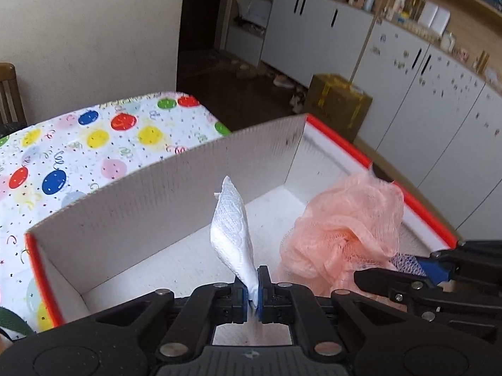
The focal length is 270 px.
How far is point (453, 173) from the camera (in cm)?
126.5
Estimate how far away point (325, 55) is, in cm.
168.0
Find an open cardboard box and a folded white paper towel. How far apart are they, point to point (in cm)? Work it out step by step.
Open cardboard box: pixel (169, 189), depth ≈ 20.2 cm
Folded white paper towel: pixel (231, 233), depth ≈ 14.0 cm
Gap across the image ≈ 6.1 cm
Depth gap = 20.2 - 14.0 = 6.2 cm
Total distance = √(gap across the image² + depth gap²) = √(6.1² + 6.2²) = 8.7 cm
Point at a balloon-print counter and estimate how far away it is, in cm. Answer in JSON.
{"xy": [43, 150], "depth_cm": 30.1}
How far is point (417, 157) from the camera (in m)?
1.438
